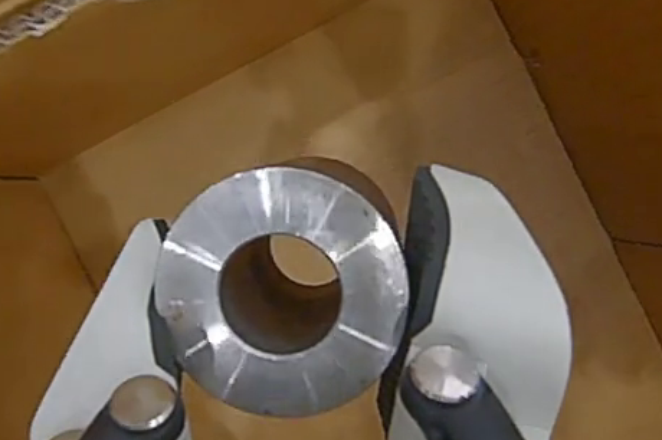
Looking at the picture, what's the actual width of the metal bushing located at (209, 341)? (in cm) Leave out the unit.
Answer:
3.6
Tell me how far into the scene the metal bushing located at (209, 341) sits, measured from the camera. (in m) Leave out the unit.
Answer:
0.103
